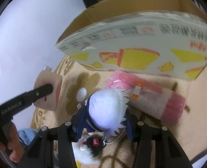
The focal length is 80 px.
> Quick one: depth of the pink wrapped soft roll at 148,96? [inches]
4.1 inches.
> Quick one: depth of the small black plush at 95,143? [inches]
4.4 inches.
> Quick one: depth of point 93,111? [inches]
4.0 inches.
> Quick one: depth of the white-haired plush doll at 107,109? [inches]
3.8 inches.
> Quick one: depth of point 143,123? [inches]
2.8 inches.
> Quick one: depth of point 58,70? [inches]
13.6 inches.
